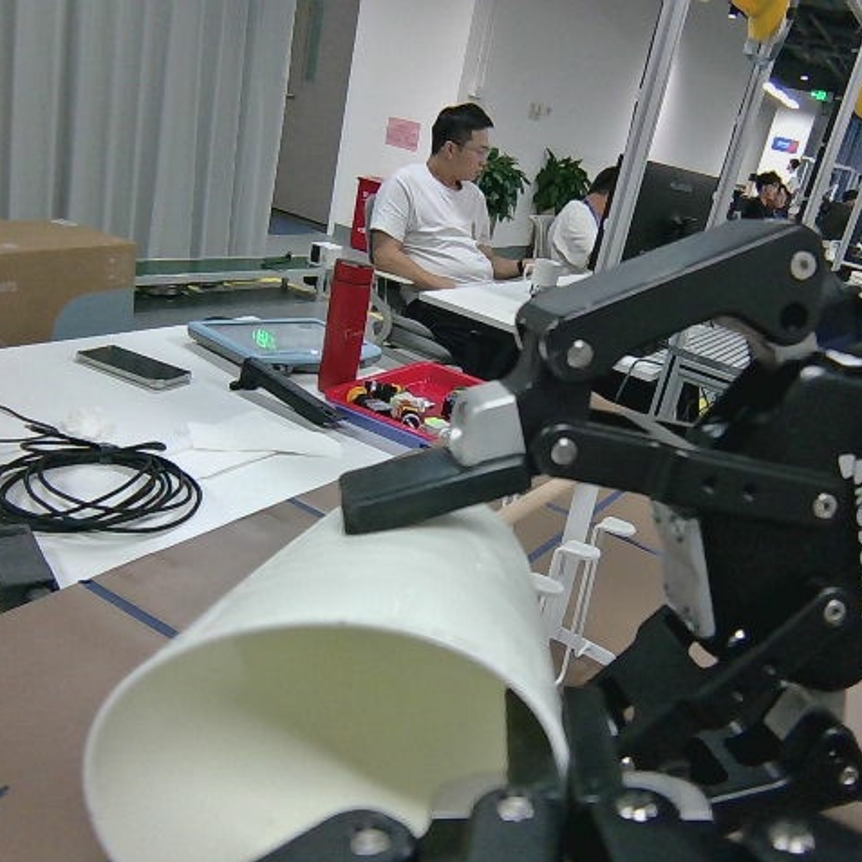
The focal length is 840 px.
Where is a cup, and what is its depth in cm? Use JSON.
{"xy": [342, 685], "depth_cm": 19.4}
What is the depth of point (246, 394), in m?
1.311
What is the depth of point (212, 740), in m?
0.167
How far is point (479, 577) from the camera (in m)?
0.158
